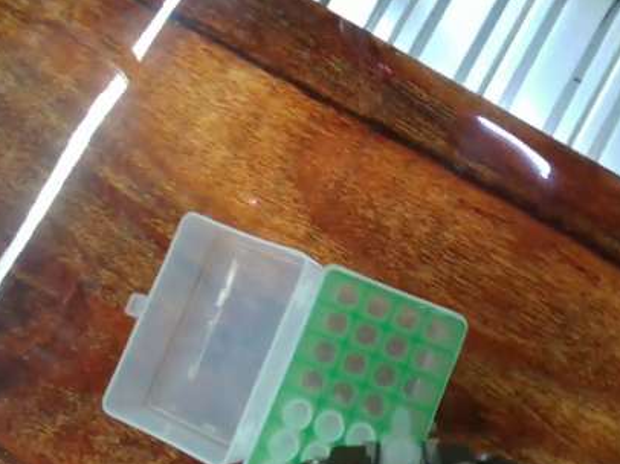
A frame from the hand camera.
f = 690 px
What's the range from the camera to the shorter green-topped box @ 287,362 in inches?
I'd estimate 14.8 inches.
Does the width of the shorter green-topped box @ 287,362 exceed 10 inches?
No.
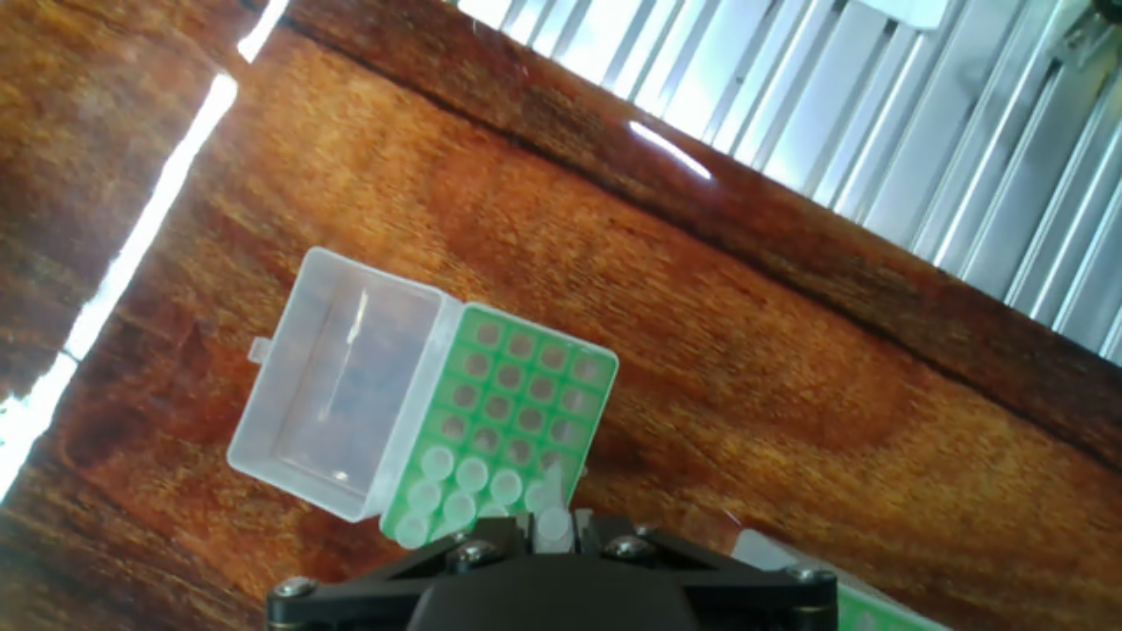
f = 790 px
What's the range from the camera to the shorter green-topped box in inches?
I'd estimate 15.9 inches.
